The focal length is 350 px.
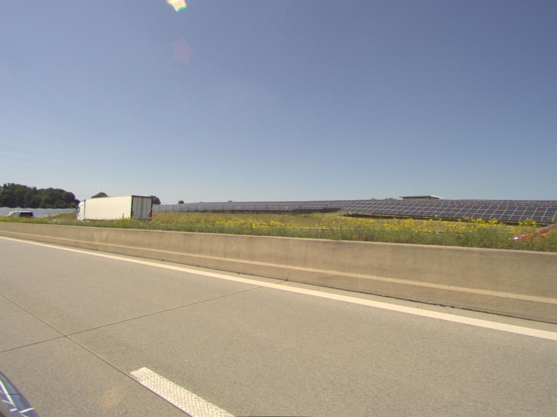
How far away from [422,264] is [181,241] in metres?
6.85

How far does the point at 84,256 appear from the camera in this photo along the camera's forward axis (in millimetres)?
11948

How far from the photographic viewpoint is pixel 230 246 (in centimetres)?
874

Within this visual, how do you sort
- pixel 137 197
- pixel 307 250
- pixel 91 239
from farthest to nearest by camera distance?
1. pixel 137 197
2. pixel 91 239
3. pixel 307 250

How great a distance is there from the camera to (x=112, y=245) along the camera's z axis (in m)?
12.9

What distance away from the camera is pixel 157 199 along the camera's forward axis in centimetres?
4015

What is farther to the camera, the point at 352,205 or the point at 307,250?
the point at 352,205

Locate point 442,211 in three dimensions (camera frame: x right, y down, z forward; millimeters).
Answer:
(24127, 384, 51452)

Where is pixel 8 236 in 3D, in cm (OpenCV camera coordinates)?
(-1795, 180, 2291)

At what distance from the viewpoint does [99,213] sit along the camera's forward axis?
45.5 metres

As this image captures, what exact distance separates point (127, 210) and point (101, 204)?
7261 millimetres

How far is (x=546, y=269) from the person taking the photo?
471 cm

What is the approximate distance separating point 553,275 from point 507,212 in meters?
49.7

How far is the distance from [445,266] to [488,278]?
589 mm

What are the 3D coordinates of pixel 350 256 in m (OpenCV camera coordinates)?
(1.36, 0.89, 6.58)

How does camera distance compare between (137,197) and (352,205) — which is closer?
(137,197)

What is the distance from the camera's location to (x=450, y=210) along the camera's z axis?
168 feet

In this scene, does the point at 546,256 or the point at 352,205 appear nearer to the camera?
the point at 546,256

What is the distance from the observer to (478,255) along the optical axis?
17.1 feet

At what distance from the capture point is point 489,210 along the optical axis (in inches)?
1901

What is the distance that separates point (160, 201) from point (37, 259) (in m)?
29.6

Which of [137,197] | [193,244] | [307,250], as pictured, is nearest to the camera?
[307,250]

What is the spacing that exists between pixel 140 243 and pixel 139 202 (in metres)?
29.3
